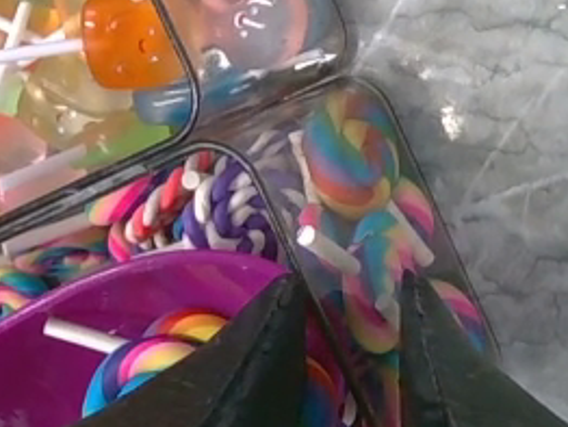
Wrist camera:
- Range to the spot at pixel (224, 330), in centimeters? Number only.
= 11.7
- Range to the spot at pixel (263, 5), in centimeters? Number only.
= 16.5
- Range to the spot at pixel (308, 22), in centimeters? Number only.
= 16.9
